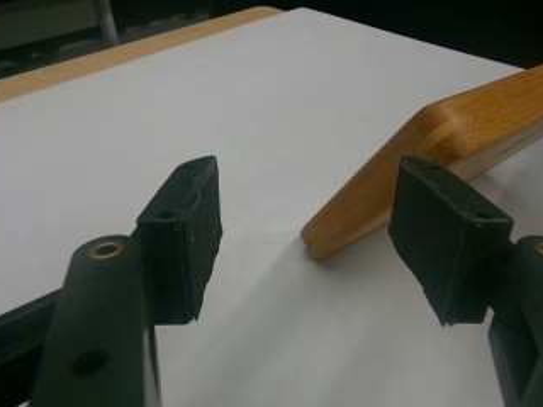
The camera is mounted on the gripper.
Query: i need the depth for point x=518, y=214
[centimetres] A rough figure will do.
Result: 25
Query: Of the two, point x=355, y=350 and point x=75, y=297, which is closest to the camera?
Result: point x=75, y=297
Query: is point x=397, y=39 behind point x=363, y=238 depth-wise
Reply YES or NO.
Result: YES
